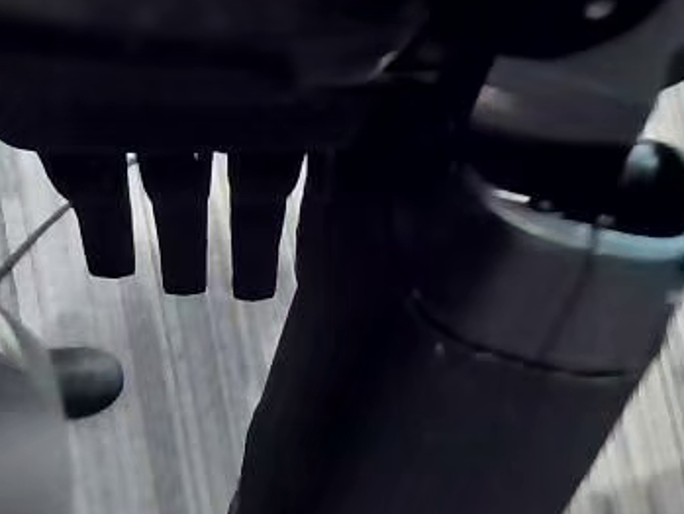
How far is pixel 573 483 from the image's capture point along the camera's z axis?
6.2cm

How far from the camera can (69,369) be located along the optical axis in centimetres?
53.4

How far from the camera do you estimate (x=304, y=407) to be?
65 mm

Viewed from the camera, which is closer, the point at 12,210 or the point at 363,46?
the point at 363,46

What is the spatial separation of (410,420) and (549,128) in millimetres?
29

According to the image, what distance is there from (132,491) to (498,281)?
23.11 inches

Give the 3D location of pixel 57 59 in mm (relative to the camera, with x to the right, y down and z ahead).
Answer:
(-25, -17, 53)

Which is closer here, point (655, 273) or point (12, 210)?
point (655, 273)

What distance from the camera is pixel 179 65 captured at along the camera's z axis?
0.054 m

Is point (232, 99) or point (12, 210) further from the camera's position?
point (12, 210)

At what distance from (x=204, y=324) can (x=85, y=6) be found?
0.589 m

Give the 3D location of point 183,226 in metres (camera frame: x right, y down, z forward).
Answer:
(-0.037, -0.007, 0.138)

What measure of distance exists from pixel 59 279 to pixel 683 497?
81.8 cm

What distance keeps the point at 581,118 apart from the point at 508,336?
19 mm

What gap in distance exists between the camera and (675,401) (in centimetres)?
83.7

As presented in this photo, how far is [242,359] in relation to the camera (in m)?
0.623

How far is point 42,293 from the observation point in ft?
1.840

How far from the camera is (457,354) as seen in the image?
0.182 feet

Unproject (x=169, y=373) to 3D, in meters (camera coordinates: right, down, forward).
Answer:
(-0.178, 0.120, 0.589)

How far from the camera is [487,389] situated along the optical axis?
5.6 centimetres

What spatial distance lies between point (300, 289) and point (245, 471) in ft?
0.088
